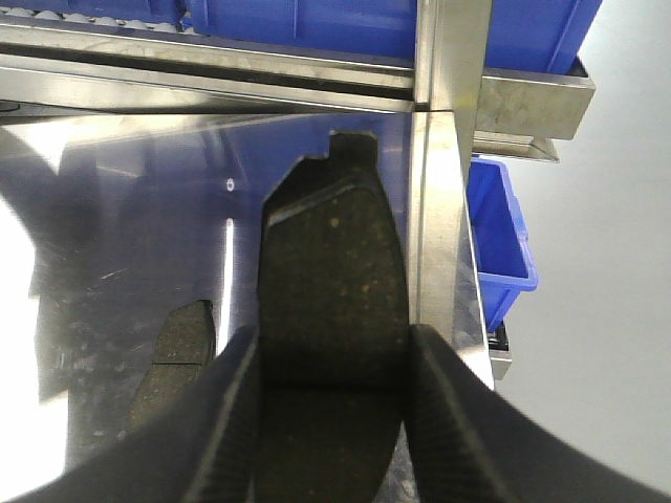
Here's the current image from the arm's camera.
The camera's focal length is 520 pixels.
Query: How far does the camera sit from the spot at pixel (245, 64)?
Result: About 57.2 cm
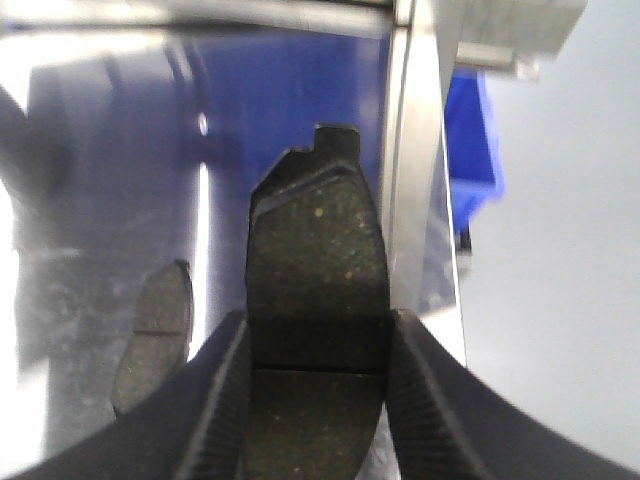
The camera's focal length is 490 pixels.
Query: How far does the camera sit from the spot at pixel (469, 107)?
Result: About 107.7 cm
